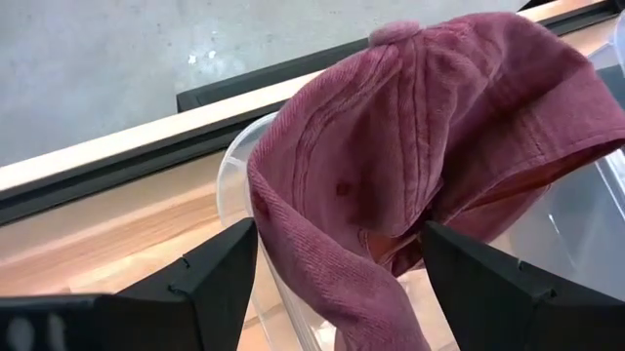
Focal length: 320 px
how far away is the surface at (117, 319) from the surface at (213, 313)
Approximately 3.2cm.

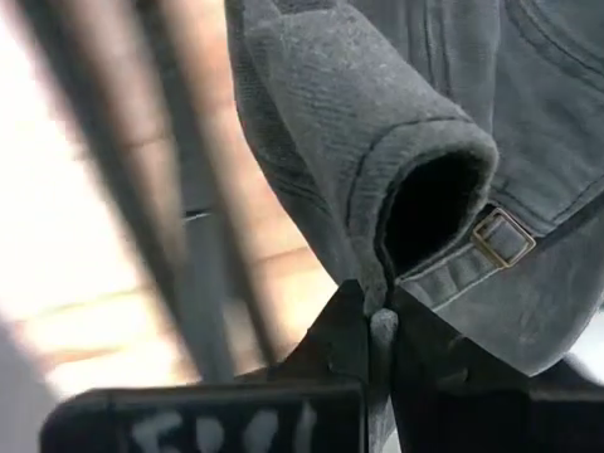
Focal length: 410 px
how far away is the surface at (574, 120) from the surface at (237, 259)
Approximately 23.7cm.

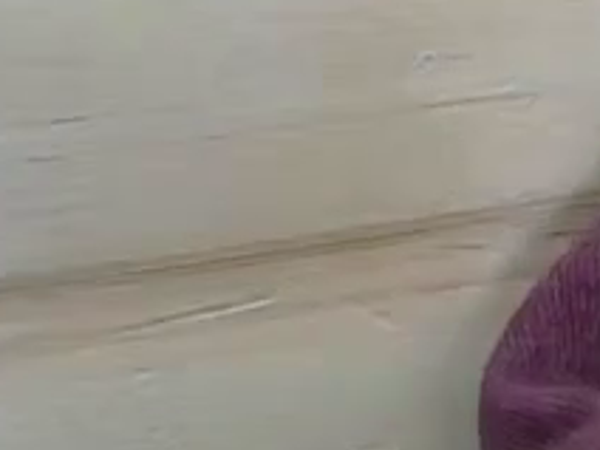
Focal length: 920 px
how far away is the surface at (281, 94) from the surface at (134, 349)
Approximately 3.3cm.

